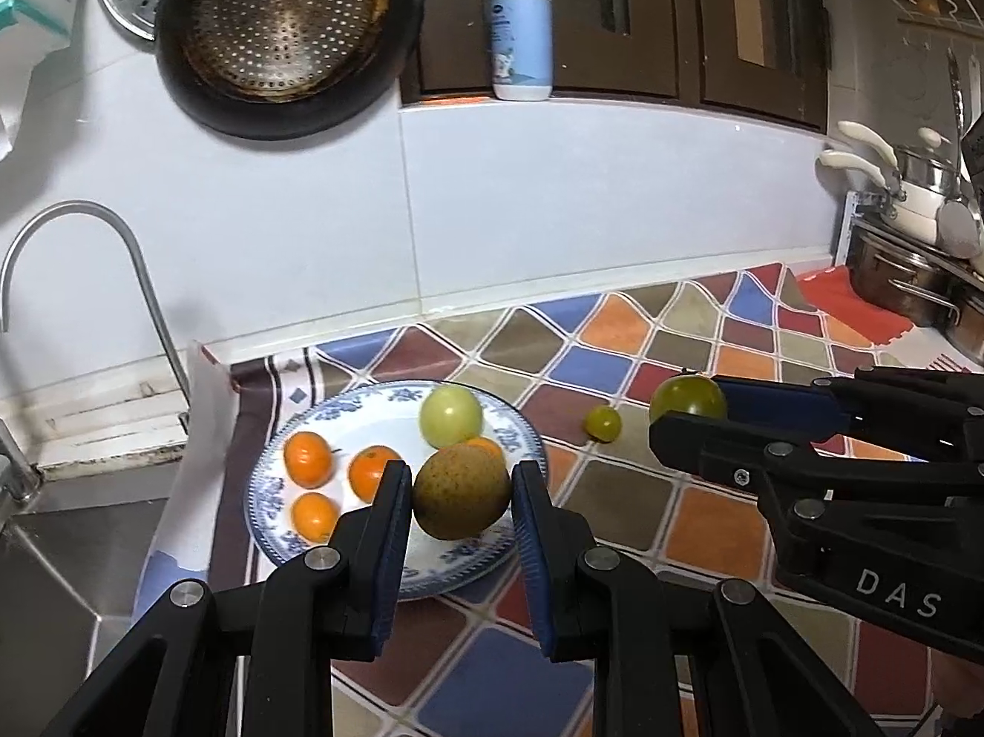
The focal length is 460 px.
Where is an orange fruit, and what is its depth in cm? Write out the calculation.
Location: (364, 471)
Endpoints: (354, 492), (384, 446)
Span in the image = √((384 - 354)² + (492 - 446)²) = 55 px
Actual span ≈ 3.7 cm
Depth = focal length · actual span / span in the image = 460 · 3.7 / 55 = 30.9 cm
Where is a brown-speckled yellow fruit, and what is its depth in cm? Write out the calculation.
Location: (464, 484)
Endpoints: (461, 443), (461, 538)
Span in the image = 538 - 443 = 95 px
Actual span ≈ 2.6 cm
Depth = focal length · actual span / span in the image = 460 · 2.6 / 95 = 12.6 cm
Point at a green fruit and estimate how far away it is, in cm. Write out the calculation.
Location: (451, 414)
Endpoints: (419, 426), (479, 402)
Span in the image = √((479 - 419)² + (426 - 402)²) = 65 px
Actual span ≈ 4.8 cm
Depth = focal length · actual span / span in the image = 460 · 4.8 / 65 = 34.0 cm
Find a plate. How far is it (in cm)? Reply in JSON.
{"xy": [377, 414], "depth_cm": 37.8}
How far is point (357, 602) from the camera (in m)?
0.073
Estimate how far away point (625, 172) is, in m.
0.436
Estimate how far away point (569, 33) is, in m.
0.407
